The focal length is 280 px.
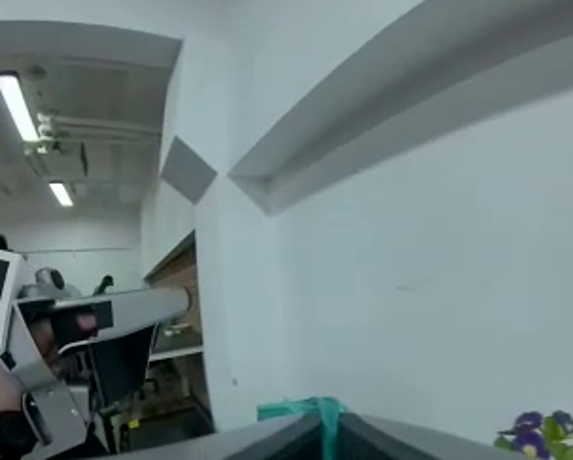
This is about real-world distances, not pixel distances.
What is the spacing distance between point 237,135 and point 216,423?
1.210 metres

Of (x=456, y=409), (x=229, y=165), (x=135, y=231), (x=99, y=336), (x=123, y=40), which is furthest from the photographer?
(x=135, y=231)

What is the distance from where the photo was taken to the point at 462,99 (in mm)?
464

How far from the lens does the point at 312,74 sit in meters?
0.606

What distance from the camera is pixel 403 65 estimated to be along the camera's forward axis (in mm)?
518

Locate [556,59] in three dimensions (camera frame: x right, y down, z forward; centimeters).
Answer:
(41.4, -29.5, 31.1)

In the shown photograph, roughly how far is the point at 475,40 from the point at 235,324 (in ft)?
3.297

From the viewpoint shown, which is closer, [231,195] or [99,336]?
[99,336]

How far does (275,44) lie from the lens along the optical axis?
2.564ft

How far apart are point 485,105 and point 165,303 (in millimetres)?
569

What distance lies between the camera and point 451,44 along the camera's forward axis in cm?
44.4

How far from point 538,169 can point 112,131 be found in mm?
3615

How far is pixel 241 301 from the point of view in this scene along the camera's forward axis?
97.3cm

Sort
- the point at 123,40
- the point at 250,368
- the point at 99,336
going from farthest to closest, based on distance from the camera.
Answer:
the point at 123,40
the point at 250,368
the point at 99,336

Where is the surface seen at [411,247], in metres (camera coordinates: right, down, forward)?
(0.257, 0.032, 0.553)

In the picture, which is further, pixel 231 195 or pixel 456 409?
pixel 231 195

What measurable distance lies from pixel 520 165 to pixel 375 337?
1.554ft

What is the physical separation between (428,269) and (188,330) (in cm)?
220.3

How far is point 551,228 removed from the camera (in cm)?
32.4

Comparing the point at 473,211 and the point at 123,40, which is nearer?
the point at 473,211

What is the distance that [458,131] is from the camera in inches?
18.57

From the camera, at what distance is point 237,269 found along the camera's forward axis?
0.993 meters

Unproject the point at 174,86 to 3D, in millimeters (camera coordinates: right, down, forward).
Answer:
(-488, -624, 1182)
